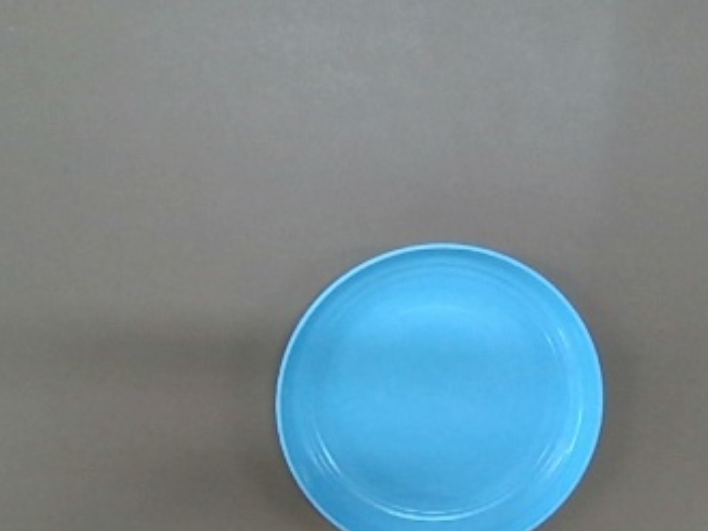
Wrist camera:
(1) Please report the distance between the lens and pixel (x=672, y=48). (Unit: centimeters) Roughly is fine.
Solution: I'd estimate 50 cm.
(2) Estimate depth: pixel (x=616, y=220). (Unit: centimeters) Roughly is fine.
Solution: Maybe 51 cm.
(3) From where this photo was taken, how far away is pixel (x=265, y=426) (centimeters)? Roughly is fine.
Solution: I'd say 52 cm.
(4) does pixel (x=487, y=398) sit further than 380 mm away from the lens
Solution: Yes.
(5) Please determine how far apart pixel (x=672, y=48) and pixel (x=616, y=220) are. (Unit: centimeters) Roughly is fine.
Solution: Just about 10 cm.
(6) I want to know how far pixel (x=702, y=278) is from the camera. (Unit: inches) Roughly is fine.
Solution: Roughly 20 in.
